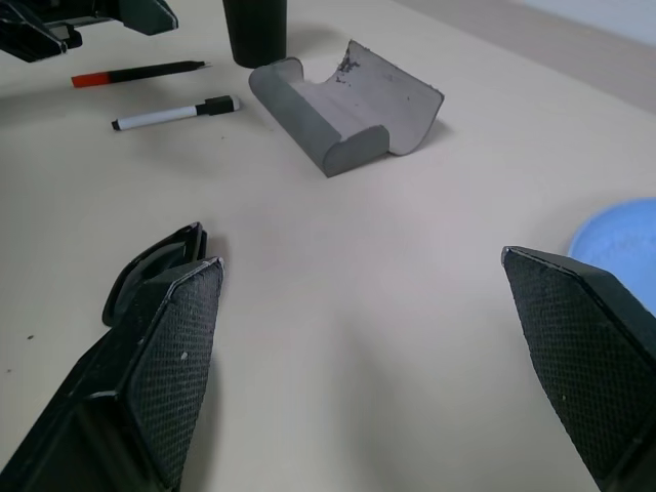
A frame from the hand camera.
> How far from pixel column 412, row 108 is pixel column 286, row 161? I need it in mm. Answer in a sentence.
Pixel column 286, row 161 and pixel column 412, row 108 sit about 117mm from each other.
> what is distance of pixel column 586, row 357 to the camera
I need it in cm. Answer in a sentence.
Relative to the camera, pixel column 586, row 357 sits at a depth of 6.9cm.
